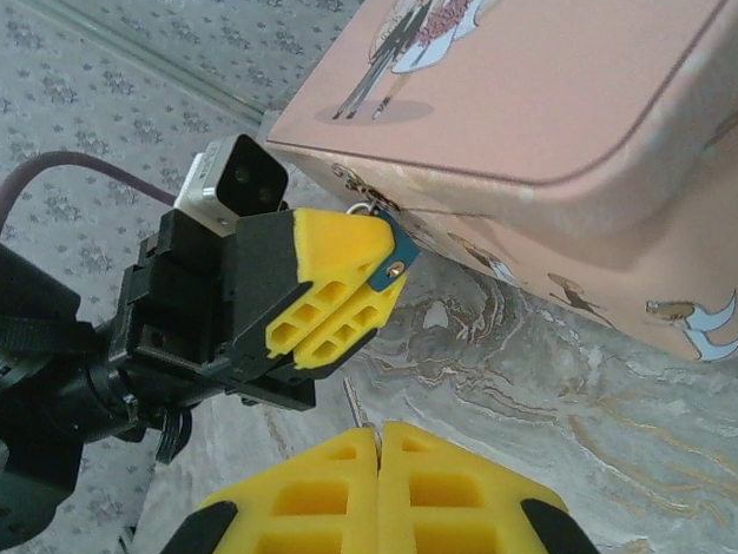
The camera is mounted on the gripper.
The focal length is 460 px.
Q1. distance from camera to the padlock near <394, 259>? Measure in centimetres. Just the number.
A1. 17.8

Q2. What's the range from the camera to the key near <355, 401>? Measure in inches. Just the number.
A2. 12.6

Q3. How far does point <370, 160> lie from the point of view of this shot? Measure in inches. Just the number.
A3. 5.7

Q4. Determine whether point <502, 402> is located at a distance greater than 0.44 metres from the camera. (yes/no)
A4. no

